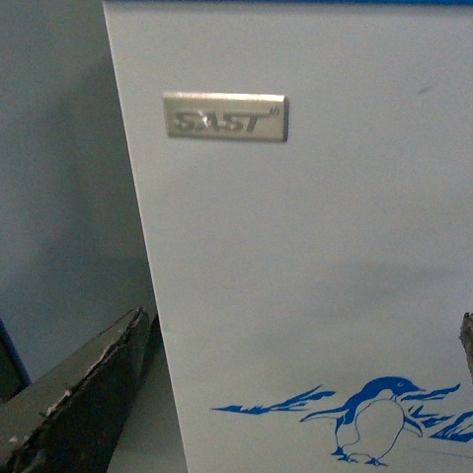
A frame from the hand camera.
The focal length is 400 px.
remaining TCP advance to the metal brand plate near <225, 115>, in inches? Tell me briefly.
5.9 inches along the approach axis.
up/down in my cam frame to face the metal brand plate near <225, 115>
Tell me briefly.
In the picture, up.
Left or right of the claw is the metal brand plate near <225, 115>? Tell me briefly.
Left, as far as I can tell.
